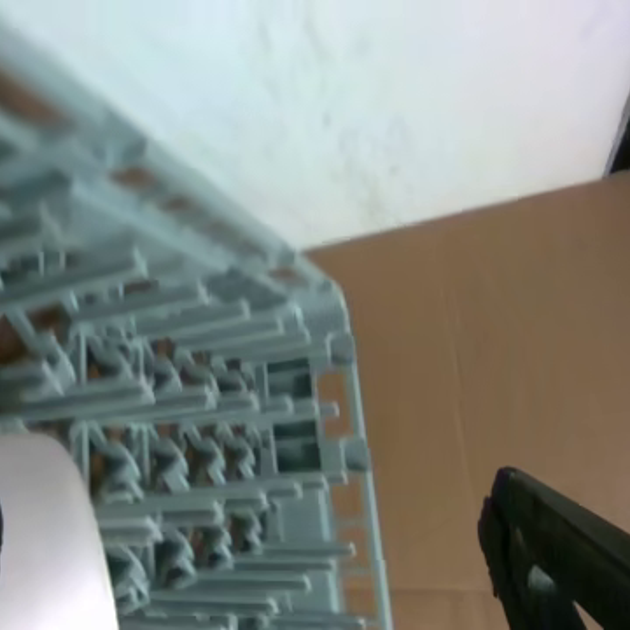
To bring the jaws onto the cream bowl at (49, 543) vertically in the wrist view, the gripper should travel 1.6 inches down.
The distance from the camera to the cream bowl at (49, 543) comes out to 5.6 inches.
